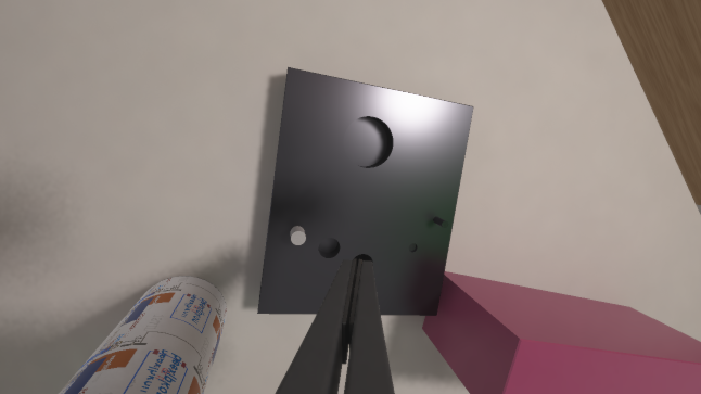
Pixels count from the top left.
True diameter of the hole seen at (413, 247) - 0.6 cm
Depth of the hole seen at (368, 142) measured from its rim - 1.3 cm
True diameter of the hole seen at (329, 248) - 1.4 cm
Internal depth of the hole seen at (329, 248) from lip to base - 1.1 cm
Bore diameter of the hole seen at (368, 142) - 3.3 cm
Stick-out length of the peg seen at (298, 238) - 1.3 cm
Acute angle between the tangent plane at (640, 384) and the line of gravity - 90 deg
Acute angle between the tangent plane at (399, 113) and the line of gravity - 90 deg
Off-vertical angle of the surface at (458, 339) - 0 deg
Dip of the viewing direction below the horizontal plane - 76 deg
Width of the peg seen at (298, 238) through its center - 0.9 cm
